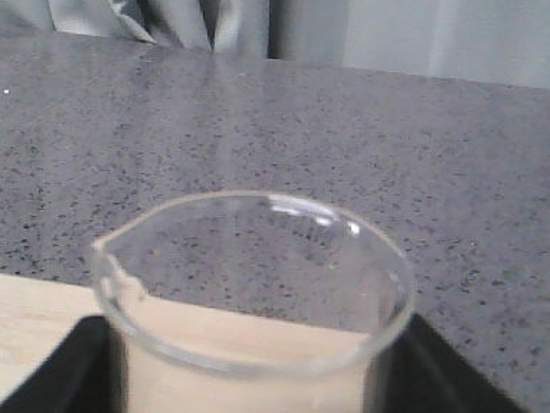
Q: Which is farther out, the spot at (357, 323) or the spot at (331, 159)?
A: The spot at (331, 159)
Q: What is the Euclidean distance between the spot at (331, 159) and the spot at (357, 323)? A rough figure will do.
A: 9 in
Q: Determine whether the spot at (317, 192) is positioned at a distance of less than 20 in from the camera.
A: Yes
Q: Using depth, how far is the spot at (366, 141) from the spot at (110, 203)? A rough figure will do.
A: 6 in
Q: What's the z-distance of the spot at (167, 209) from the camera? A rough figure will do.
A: 5 in
